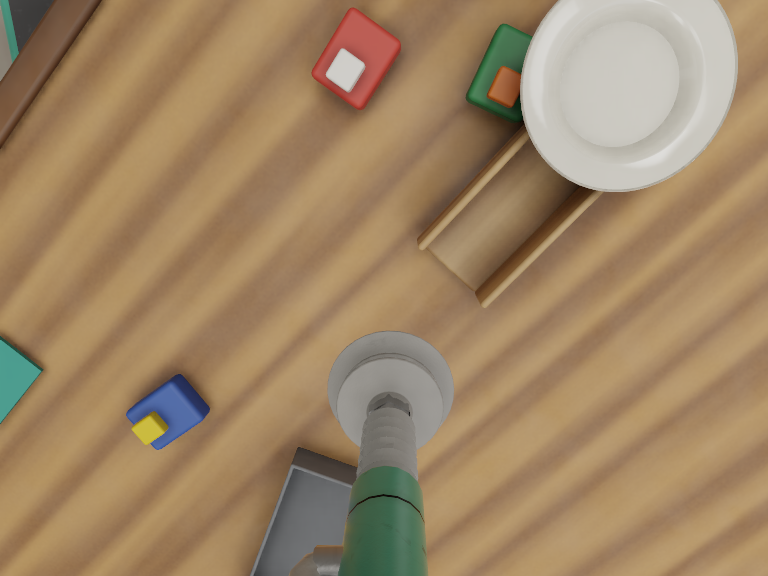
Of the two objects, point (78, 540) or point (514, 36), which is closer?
point (514, 36)

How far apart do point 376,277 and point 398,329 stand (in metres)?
0.043

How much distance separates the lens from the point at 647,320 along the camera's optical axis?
38.9 centimetres

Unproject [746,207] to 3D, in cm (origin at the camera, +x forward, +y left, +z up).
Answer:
(36.6, -25.2, 5.6)

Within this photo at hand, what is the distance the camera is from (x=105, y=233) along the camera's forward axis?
390 mm

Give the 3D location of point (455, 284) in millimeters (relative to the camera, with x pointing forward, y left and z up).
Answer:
(388, -53, 3)

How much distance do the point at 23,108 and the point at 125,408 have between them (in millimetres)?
233

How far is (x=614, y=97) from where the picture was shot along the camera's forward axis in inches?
12.16

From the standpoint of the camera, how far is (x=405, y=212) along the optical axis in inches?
14.85

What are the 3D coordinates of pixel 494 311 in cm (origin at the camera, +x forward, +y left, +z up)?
(39.2, -8.2, -1.7)

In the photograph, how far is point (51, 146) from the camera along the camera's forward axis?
377 millimetres

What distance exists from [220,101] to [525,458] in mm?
353

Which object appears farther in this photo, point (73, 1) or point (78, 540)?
point (78, 540)

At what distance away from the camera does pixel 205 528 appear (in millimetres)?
449

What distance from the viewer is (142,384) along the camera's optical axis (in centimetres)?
41.9

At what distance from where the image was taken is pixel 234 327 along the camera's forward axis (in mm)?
404

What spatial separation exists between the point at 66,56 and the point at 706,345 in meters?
0.501

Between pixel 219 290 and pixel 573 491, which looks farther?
pixel 573 491

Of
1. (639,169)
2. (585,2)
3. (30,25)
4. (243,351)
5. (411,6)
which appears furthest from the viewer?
(30,25)

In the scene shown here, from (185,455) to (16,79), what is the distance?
0.302 metres

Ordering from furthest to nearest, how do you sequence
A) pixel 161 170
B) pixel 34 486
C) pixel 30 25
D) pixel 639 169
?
pixel 30 25 → pixel 34 486 → pixel 161 170 → pixel 639 169

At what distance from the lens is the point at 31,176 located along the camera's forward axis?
0.383m

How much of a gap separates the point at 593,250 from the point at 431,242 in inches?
4.60
